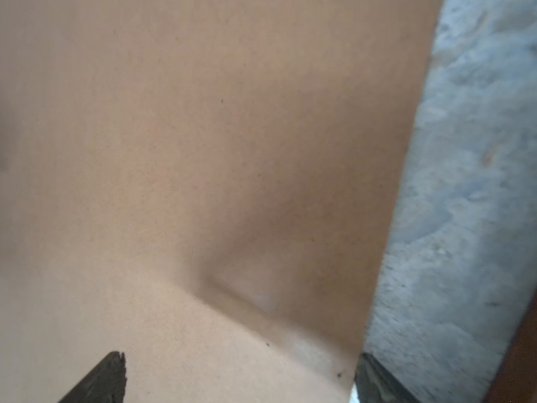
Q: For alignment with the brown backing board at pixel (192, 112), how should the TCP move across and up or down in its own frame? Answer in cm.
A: To center the brown backing board at pixel (192, 112) on the tool axis, the gripper moves 2.1 centimeters to the left and 7.6 centimeters up.
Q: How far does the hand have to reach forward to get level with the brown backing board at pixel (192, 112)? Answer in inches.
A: The axial distance from the jaws to the brown backing board at pixel (192, 112) is 2.5 inches.
